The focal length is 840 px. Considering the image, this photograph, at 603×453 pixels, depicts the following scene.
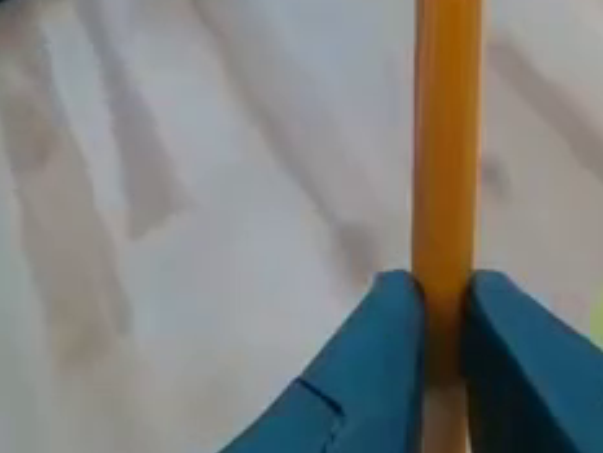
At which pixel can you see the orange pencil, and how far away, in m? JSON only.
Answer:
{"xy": [449, 50], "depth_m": 0.096}

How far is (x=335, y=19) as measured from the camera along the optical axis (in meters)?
0.458

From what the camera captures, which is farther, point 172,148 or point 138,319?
point 172,148

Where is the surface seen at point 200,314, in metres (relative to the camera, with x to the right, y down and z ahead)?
(-0.044, 0.038, 0.384)

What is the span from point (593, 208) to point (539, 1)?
12.7 cm

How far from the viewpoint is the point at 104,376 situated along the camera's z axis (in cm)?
38.9

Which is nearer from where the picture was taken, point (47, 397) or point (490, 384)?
point (490, 384)

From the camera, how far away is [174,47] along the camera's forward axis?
50.2 centimetres

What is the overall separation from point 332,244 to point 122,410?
114mm

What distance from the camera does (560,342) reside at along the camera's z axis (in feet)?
0.271

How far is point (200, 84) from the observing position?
0.474 meters

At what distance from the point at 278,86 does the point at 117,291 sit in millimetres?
132

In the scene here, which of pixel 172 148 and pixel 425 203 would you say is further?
pixel 172 148

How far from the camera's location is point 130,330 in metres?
0.396

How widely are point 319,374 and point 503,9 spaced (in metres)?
0.367

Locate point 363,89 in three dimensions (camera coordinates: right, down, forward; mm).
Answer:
(32, -69, 418)

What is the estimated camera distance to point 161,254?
0.414 m

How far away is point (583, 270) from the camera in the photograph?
317 mm
